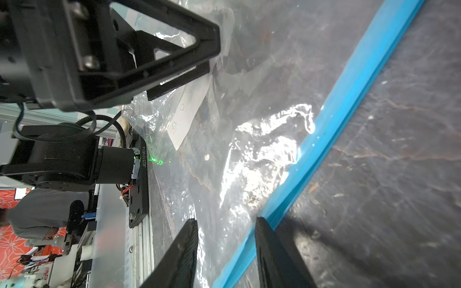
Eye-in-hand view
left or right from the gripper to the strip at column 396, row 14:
Right
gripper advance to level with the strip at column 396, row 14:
1.0 inches
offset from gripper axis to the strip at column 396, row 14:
3.1 inches to the right, then 4.0 inches up
